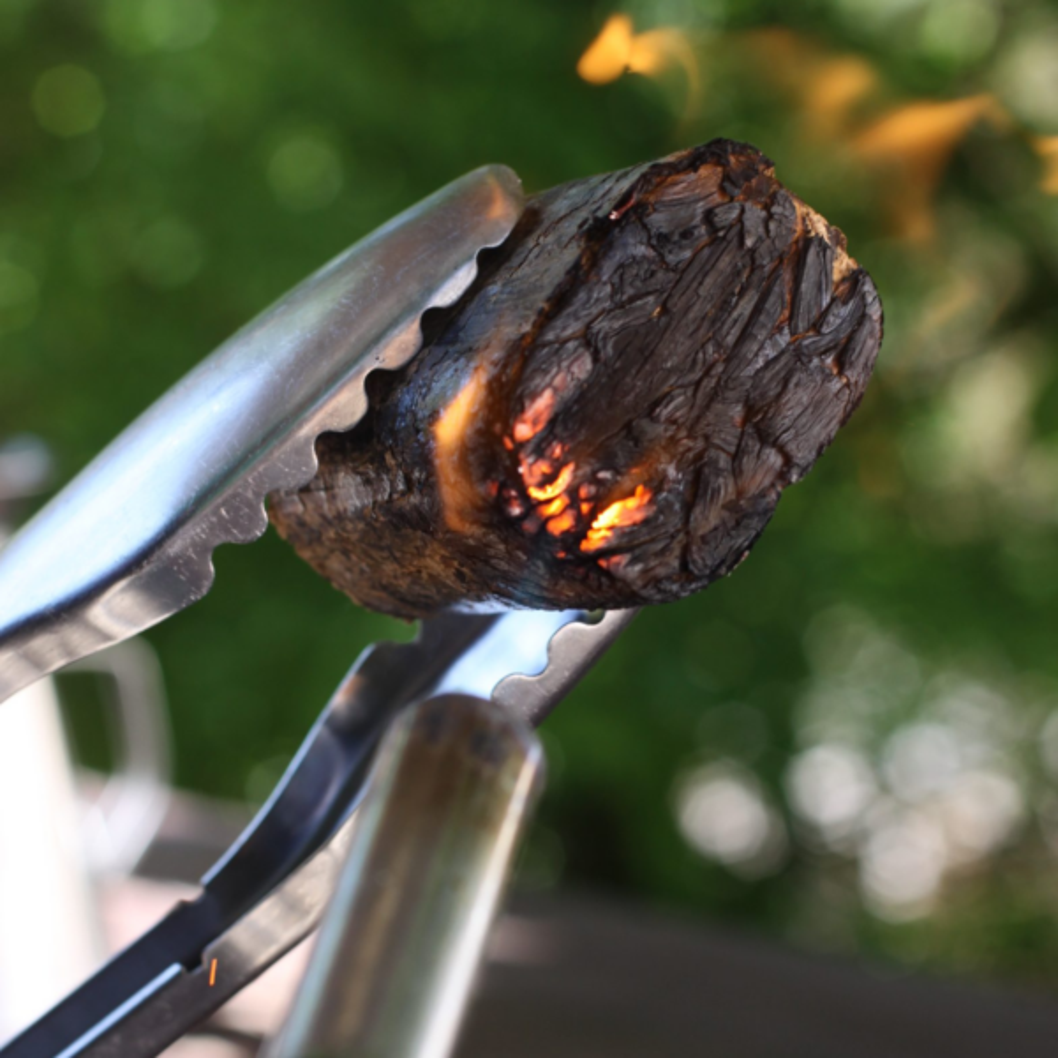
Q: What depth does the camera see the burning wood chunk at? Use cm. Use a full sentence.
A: Measured from the camera, the burning wood chunk is 23.5 centimeters away.
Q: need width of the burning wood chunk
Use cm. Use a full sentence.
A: A grasp on the burning wood chunk requires a jaw opening of about 5.1 centimeters.
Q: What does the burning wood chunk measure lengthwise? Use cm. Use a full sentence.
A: Along its longest axis, the burning wood chunk measures 8.0 centimeters.
